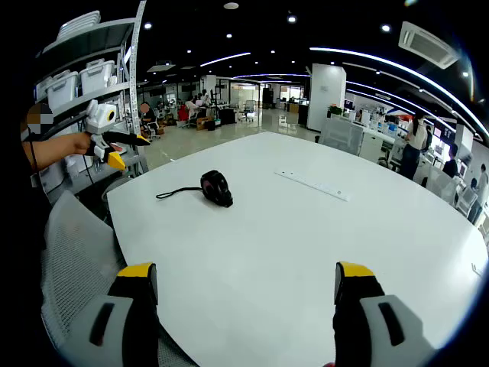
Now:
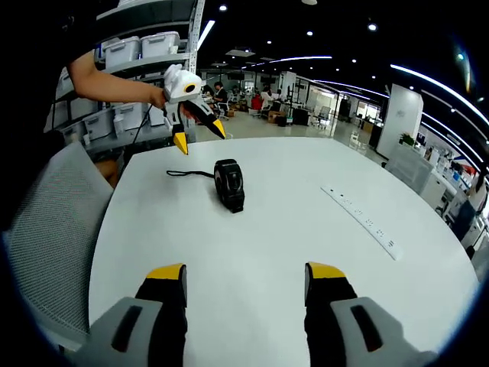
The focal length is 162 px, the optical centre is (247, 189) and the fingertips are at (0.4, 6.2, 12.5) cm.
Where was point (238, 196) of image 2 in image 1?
[227, 195]
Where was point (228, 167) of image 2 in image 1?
[216, 175]
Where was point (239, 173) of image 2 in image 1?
[224, 178]
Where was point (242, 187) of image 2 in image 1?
[227, 188]
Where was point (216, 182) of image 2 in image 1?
[205, 191]
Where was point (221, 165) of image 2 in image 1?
[209, 176]
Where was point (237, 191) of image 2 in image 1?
[225, 192]
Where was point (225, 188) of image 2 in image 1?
[217, 192]
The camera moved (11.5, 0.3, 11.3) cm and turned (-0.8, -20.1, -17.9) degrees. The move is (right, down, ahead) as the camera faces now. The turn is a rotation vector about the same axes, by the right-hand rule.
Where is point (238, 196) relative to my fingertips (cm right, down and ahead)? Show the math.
Same point in image 1: (227, 195)
Lens distortion: small
Corrected for the turn = (227, 195) rotated by (0.8, 20.1, 17.9) degrees = (283, 195)
Disparity in x = 283 − 238 = 45 px
Pixels from centre = 283 − 247 = 36 px
Depth = (focal length × move right − pixels from centre × move ahead) ÷ disparity = (162 × 11.5 − 36 × 11.3) ÷ 45 = (1863 − 406.8) ÷ 45 = 1456.2 ÷ 45 = 32.4 cm
Right of the camera = (x − centre x) × depth ÷ focal length = (238 − 247) × 32.4 ÷ 162 = -1.8 cm
Down from the camera = (y − centre y) × depth ÷ focal length = (196 − 189) × 32.4 ÷ 162 = 1.4 cm
Offset = (right, down, depth) − fingertips = (-1.8, 1.4, 32.4) − (0.4, 6.2, 12.5) = (-2.2, -4.8, 19.9) cm
Would closing now pinch that exact spot? no
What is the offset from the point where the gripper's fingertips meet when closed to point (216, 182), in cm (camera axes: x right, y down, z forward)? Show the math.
Same point in image 1: (205, 191)
Lens distortion: small
Corrected for the turn = (205, 191) rotated by (0.8, 20.1, 17.9) degrees = (264, 185)
Disparity in x = 264 − 216 = 48 px
Pixels from centre = 264 − 247 = 17 px
Depth = (focal length × move right − pixels from centre × move ahead) ÷ disparity = (162 × 11.5 − 17 × 11.3) ÷ 48 = (1863 − 192.1) ÷ 48 = 1670.9 ÷ 48 = 34.8 cm
Right of the camera = (x − centre x) × depth ÷ focal length = (216 − 247) × 34.8 ÷ 162 = -6.7 cm
Down from the camera = (y − centre y) × depth ÷ focal length = (182 − 189) × 34.8 ÷ 162 = -1.5 cm
Offset = (right, down, depth) − fingertips = (-6.7, -1.5, 34.8) − (0.4, 6.2, 12.5) = (-7.1, -7.7, 22.3) cm
Would closing now pinch that exact spot? no
